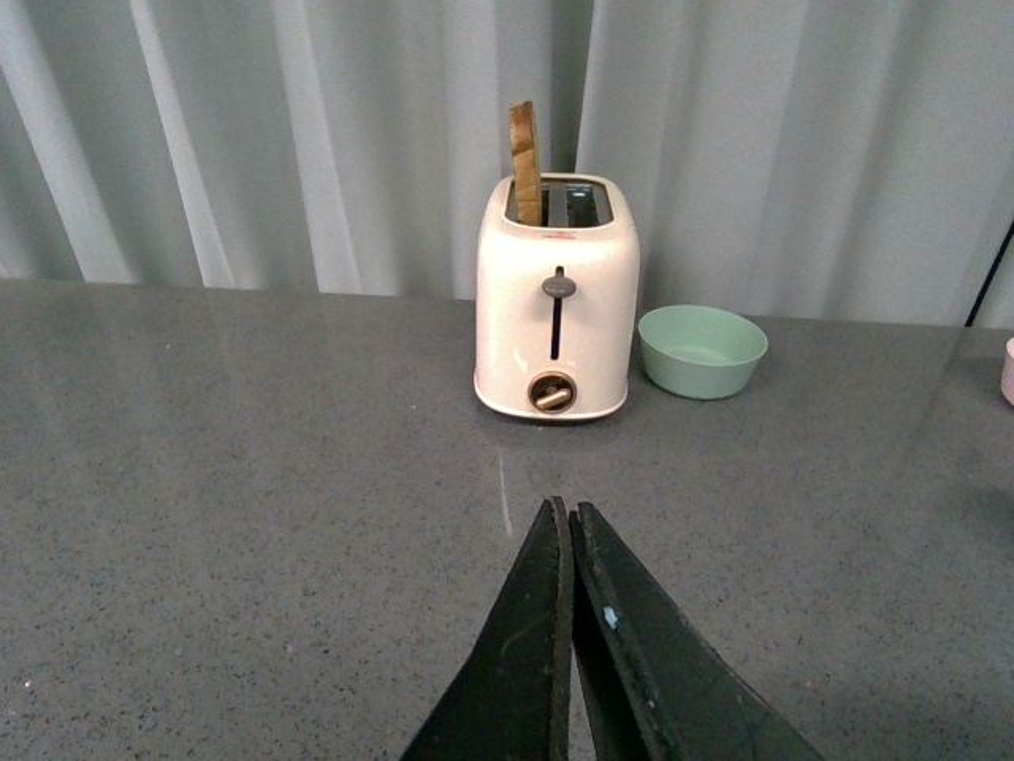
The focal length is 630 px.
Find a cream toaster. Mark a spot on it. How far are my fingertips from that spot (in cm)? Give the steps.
Where the fingertips would meet: at (562, 523), depth ≈ 10.2 cm
Cream toaster: at (558, 281), depth ≈ 44.6 cm
Ahead = object depth - fingertip depth = 44.6 - 10.2 = 34.4 cm
Right of the fingertips ≈ 2.8 cm
Down from the fingertips ≈ -9.8 cm
Total distance = sqrt(ahead^2 + right^2 + down^2) = sqrt(34.4^2 + 2.8^2 + (-9.8)^2) = 35.9 cm
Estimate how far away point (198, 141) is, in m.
0.675
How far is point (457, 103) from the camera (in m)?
0.640
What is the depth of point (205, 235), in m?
0.739
